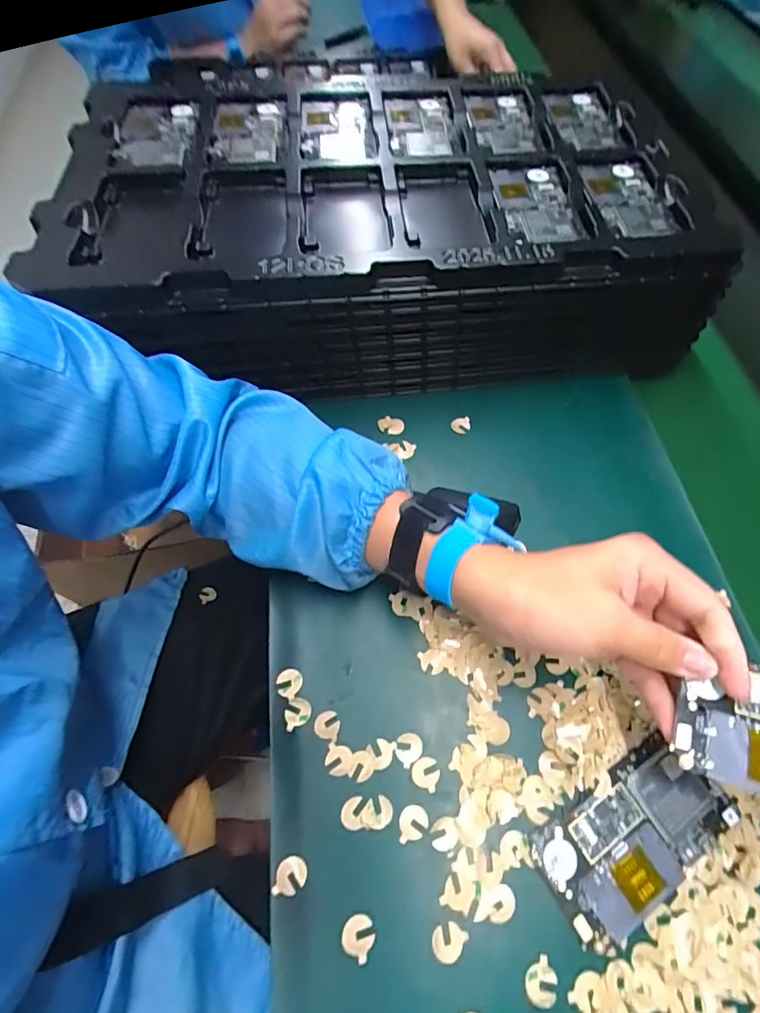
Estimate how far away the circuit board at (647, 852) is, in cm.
29.5
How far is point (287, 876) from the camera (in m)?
0.279
